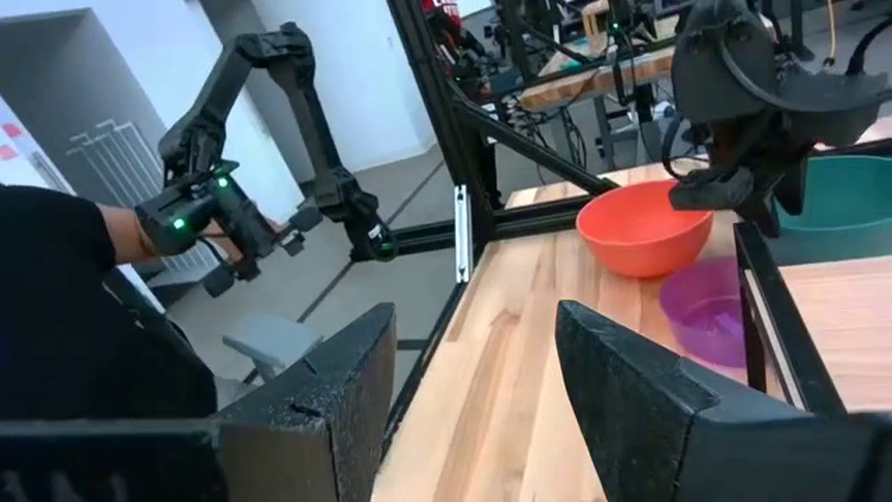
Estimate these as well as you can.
[request] The distance from the gripper fingertips to the pink bowl at pixel 701,290 is what? I need it in cm. A rough figure will do.
[reply] 44 centimetres.
